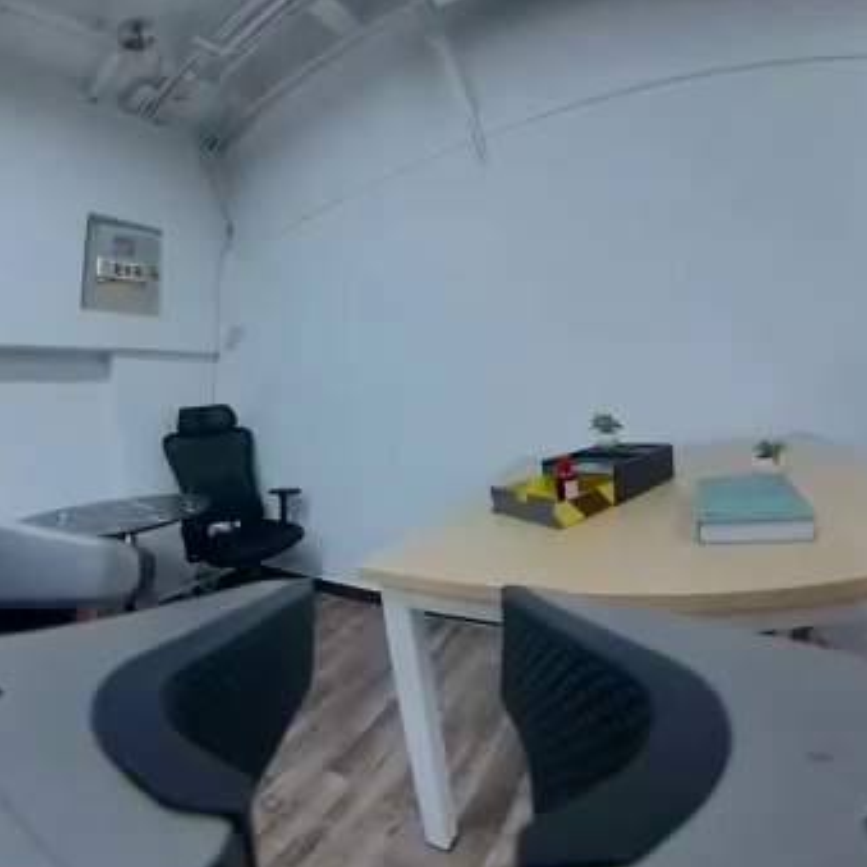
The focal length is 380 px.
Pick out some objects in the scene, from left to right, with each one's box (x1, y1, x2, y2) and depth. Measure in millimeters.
- round glass table: [23, 494, 210, 540], 1222 mm
- metal electrical panel: [82, 215, 161, 317], 1865 mm
- black office chair: [164, 404, 304, 570], 2065 mm
- yellow and black box: [491, 445, 675, 529], 721 mm
- small potted plant: [591, 412, 624, 450], 920 mm

